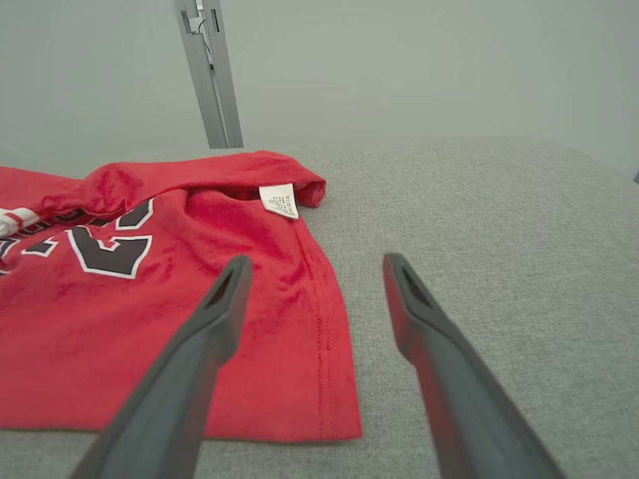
> Locate a grey upright metal post and estimate the distance from the camera (cm). It may not be in the frame, in which case answer "none".
(208, 72), 62.0 centimetres
> Determine whether the spot at pixel (632, 454) is located at a distance greater than 25 centimetres from the camera.
no
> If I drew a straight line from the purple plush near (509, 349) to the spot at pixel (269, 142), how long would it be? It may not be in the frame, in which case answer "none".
none
> Tell me how far into the scene the spot at pixel (632, 412) sits, measured from the camera.
Relative to the camera, the spot at pixel (632, 412) sits at a depth of 15.5 centimetres.
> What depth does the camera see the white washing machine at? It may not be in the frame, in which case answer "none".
none
